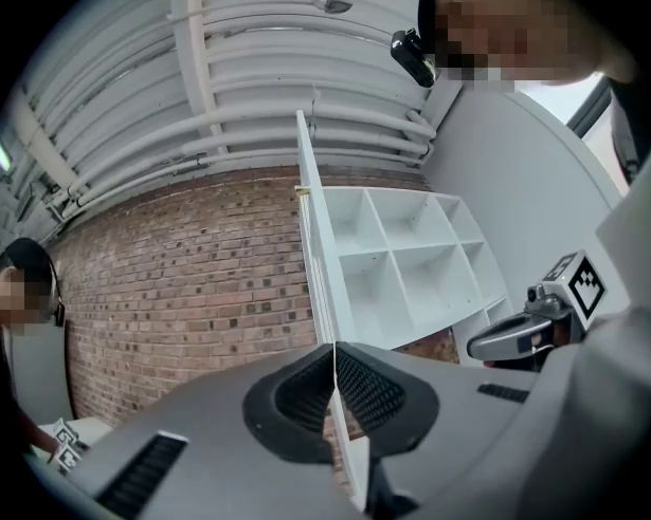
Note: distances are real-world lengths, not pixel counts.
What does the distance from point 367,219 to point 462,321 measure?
70.9cm

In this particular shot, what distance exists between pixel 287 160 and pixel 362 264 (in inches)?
40.85

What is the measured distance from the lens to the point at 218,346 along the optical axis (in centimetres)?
59.5

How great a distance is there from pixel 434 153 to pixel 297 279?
168.9cm

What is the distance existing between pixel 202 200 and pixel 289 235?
0.693 meters

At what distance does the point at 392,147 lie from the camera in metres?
1.044

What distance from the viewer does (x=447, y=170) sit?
1.118 m

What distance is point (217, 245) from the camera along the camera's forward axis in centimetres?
79.1

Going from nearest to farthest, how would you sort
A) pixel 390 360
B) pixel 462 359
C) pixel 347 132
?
pixel 390 360, pixel 462 359, pixel 347 132

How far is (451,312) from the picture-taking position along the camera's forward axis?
67.4 cm

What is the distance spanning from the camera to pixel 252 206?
0.930 m

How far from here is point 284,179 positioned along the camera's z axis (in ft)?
3.504

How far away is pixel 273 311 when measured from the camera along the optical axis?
0.702 meters

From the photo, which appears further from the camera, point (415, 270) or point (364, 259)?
point (415, 270)

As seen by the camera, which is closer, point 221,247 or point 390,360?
point 390,360

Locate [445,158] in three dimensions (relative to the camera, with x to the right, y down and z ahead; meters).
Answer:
(1.081, -0.933, 1.097)

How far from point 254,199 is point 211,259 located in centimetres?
46.6

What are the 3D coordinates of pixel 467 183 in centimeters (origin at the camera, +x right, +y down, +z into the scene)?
(114.7, -62.6, 96.2)

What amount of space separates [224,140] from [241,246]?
74.1 cm

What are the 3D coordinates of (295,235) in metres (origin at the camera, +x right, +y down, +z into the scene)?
(-0.167, -0.140, 0.883)

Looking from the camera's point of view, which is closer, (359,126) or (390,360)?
(390,360)

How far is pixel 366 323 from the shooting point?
2.145ft

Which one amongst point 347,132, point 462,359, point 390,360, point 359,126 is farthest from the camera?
point 359,126
